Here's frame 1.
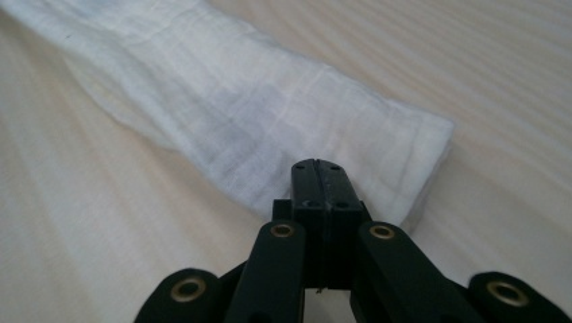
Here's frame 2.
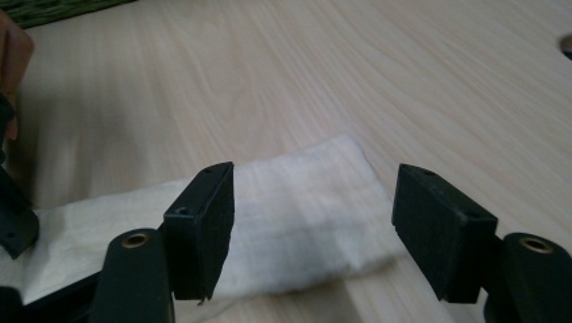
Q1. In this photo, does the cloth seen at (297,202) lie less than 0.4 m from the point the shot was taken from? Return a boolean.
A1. true

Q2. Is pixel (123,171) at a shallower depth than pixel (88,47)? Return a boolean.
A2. true

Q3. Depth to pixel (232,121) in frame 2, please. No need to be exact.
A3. The camera is 0.21 m from pixel (232,121) in frame 2.

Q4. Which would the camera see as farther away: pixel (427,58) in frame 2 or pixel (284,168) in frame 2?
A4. Pixel (427,58) in frame 2 is further away.

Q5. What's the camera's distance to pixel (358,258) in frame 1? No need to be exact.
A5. Pixel (358,258) in frame 1 sits about 0.07 m away.

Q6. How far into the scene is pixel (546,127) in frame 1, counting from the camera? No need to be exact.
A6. Roughly 0.13 m.

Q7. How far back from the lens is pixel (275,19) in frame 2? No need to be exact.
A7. Maybe 0.27 m.

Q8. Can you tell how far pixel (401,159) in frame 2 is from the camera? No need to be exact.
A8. Roughly 0.18 m from the viewpoint.

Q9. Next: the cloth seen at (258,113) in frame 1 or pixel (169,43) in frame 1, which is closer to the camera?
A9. the cloth seen at (258,113) in frame 1

